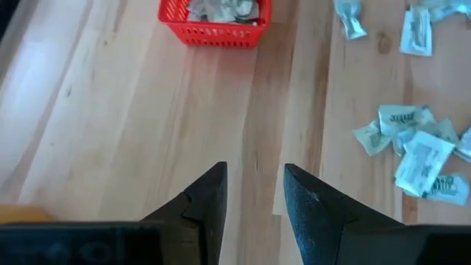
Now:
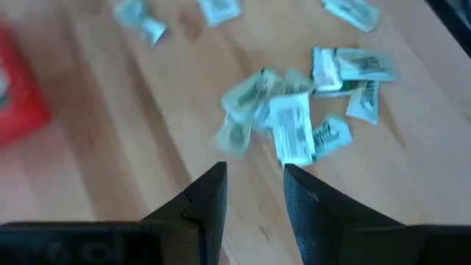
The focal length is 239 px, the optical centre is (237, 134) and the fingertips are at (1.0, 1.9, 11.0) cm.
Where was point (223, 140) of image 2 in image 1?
[362, 136]
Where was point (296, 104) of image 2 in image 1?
[437, 148]
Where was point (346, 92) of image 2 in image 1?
out of view
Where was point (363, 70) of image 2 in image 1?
out of view
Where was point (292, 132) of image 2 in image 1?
[420, 165]
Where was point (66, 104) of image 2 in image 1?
[267, 43]
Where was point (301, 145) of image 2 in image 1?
[420, 179]
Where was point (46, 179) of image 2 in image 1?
[227, 84]
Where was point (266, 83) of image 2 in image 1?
[421, 118]
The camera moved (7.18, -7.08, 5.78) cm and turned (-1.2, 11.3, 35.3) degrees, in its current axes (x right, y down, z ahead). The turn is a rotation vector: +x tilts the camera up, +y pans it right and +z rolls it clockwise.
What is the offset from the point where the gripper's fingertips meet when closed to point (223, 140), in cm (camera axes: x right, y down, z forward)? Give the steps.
Match in image 1: (362, 136)
Lens distortion: small
Corrected for the turn = (362, 136) rotated by (1.2, -11.3, -35.3) degrees = (289, 77)
Disparity in x = 289 − 223 = 66 px
Pixels from centre = 289 − 237 = 52 px
Depth = (focal length × move right − pixels from centre × move ahead) / disparity = (239 × 7.18 − 52 × 5.78) / 66 = (1716.02 − 300.56) / 66 = 1415.46 / 66 = 21.4 cm
Right of the camera = (x − centre x) × depth / focal length = (223 − 237) × 21.4 / 239 = -1.3 cm
Down from the camera = (y − centre y) × depth / focal length = (140 − 134) × 21.4 / 239 = 0.5 cm
From the fingertips = (right, down, depth) − fingertips = (-1.3, 0.5, 21.4) − (1.0, 1.9, 11.0) = (-2.3, -1.4, 10.4) cm
Would closing now pinch that exact spot? no
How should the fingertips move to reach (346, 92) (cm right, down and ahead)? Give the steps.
Match in image 1: out of view, so can't triangulate
Estimated depth ≈ 23.3 cm
Right of the camera = (x − centre x) × depth / focal length = (346 − 237) × 23.3 / 239 = 10.6 cm
Down from the camera = (y − centre y) × depth / focal length = (92 − 134) × 23.3 / 239 = -4.1 cm
From the fingertips = (right, down, depth) − fingertips = (10.6, -4.1, 23.3) − (1.0, 1.9, 11.0) = (9.6, -6.0, 12.3) cm
Would closing now pinch that exact spot? no
